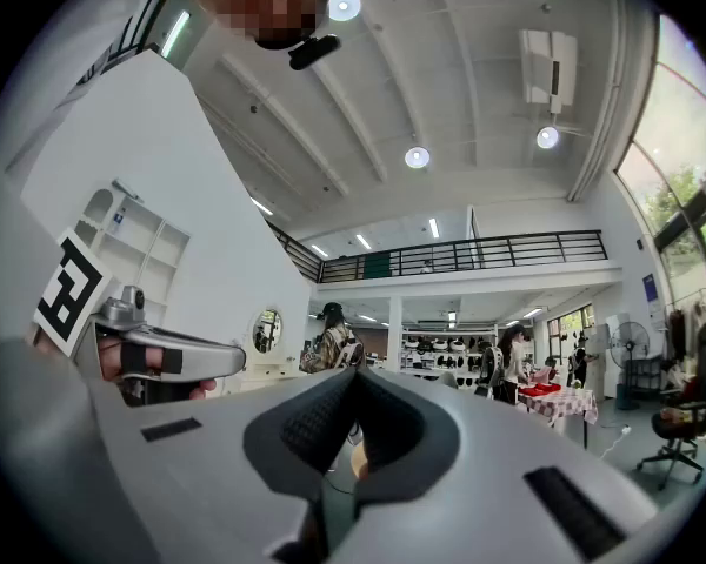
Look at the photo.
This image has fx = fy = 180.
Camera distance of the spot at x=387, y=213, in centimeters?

524.6 cm

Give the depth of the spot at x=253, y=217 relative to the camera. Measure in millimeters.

2078 mm

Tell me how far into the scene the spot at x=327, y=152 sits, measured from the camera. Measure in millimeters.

4686 mm

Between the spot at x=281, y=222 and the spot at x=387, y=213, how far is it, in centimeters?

514.0 cm

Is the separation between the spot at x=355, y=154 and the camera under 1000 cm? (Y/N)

Y

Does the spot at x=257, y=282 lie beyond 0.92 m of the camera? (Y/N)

Y

